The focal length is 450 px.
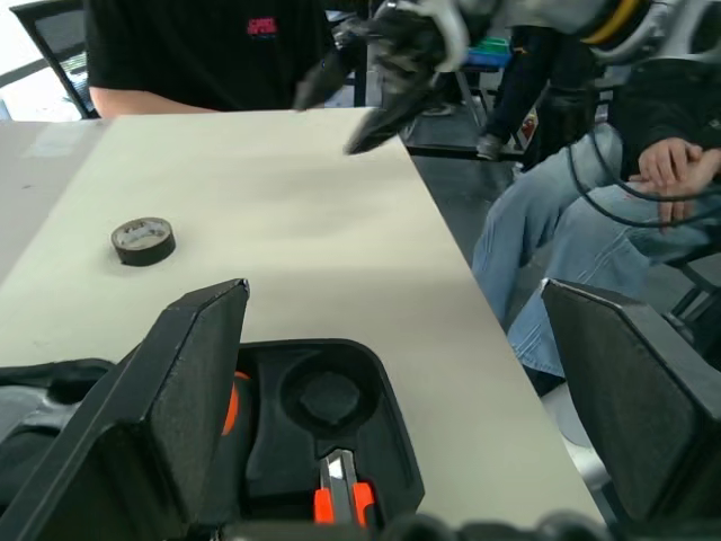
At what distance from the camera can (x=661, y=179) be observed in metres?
0.759

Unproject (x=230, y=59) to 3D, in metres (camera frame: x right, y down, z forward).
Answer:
(-0.245, -0.408, 0.842)

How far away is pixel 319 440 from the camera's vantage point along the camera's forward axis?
24.1 centimetres

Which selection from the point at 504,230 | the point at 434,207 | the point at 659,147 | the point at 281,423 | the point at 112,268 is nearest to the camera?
the point at 281,423

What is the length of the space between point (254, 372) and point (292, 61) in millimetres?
793

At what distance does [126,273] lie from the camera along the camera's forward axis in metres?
0.369

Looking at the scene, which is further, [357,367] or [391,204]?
[391,204]

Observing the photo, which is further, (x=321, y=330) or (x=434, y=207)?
(x=434, y=207)

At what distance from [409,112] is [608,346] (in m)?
0.284

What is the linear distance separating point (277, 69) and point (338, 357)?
77.6cm

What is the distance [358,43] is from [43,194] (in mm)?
365

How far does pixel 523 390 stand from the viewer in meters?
0.290

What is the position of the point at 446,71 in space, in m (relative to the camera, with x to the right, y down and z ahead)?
(0.065, -0.150, 0.329)

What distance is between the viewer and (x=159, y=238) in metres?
0.384

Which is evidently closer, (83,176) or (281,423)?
(281,423)

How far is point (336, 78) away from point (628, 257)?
682 millimetres

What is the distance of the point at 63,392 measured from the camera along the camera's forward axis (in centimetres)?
25.7

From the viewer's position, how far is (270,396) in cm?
25.6

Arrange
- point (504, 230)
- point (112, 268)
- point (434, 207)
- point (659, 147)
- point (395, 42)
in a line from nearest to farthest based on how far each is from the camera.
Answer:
point (395, 42) → point (112, 268) → point (434, 207) → point (659, 147) → point (504, 230)

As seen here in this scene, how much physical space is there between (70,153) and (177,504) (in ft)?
1.969

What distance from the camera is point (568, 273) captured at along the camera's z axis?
84.8 cm

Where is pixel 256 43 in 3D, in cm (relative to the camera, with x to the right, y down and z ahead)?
(-19.7, -44.1, 84.8)

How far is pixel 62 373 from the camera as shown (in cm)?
26.0
